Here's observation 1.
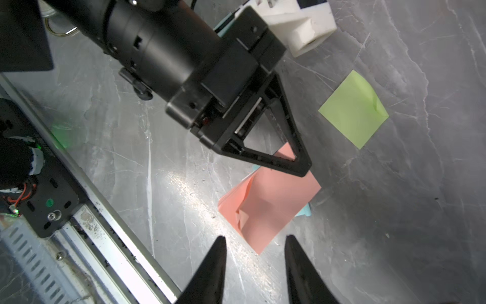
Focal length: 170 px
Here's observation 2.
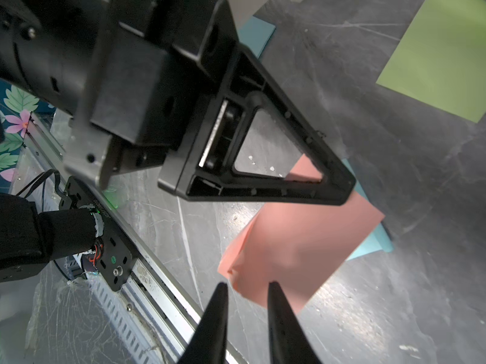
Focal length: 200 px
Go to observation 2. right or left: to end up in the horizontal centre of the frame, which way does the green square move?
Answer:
left
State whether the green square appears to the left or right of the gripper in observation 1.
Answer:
right
